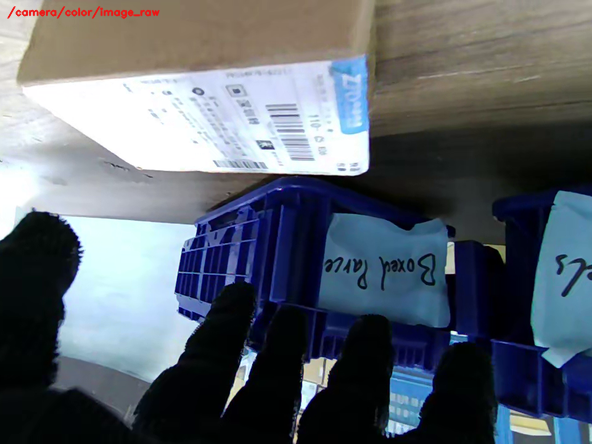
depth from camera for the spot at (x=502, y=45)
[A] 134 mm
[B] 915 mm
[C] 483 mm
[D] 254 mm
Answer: A
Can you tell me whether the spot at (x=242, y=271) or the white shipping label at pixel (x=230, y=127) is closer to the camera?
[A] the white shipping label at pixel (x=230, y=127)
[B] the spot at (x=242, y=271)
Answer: A
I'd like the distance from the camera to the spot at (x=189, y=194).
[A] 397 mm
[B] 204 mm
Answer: A
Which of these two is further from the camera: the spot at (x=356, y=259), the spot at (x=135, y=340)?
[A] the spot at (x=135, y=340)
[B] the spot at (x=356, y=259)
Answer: A
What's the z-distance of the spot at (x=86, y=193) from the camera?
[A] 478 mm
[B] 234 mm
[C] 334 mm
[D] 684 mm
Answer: A
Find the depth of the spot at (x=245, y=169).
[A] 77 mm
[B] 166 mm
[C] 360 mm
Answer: B
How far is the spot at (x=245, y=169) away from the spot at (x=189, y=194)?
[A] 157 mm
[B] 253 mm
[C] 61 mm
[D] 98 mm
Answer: B
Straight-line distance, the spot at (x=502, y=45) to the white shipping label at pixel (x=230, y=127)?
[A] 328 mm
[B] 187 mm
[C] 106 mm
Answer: C
